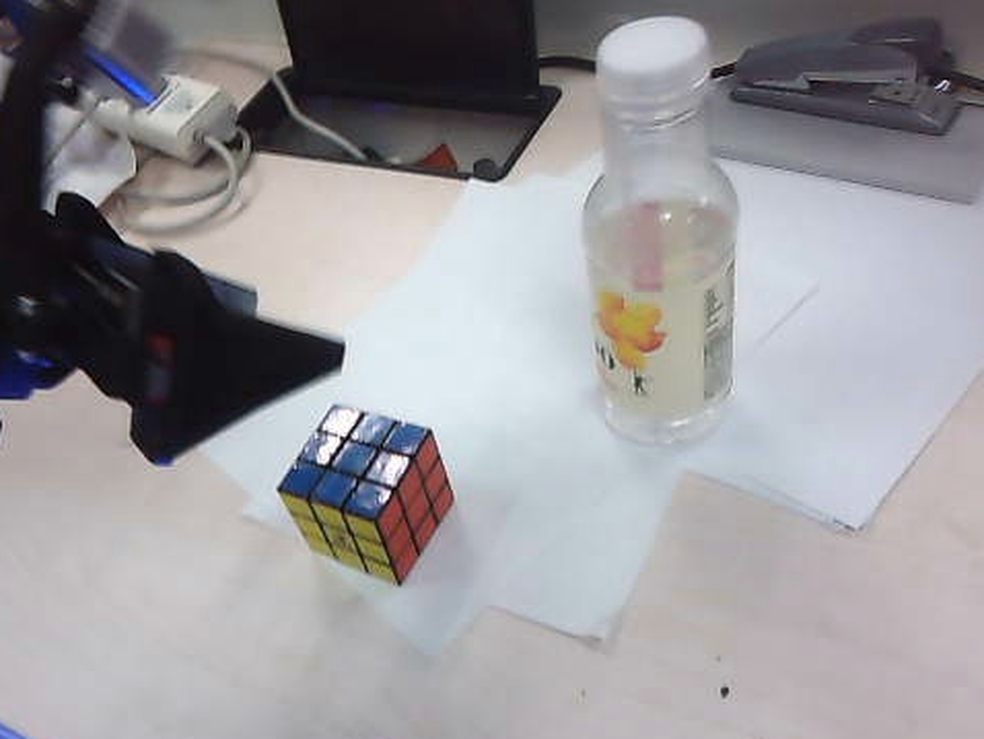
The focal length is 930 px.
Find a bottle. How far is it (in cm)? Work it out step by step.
Pixel: (659, 213)
Endpoints: (585, 230), (733, 230)
Apparent size = 733 - 585 = 148 px
True size ≈ 6.0 cm
Depth = focal length · true size / apparent size = 930 · 6.0 / 148 = 37.7 cm
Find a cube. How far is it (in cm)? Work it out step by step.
Pixel: (367, 493)
Endpoints: (304, 448), (435, 529)
Apparent size = √((435 - 304)² + (529 - 448)²) = 154 px
True size ≈ 7.7 cm
Depth = focal length · true size / apparent size = 930 · 7.7 / 154 = 46.5 cm
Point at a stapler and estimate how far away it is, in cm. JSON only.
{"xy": [865, 75], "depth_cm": 57.2}
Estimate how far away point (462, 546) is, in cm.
46.8
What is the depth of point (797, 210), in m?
0.559
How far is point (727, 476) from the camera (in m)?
0.456
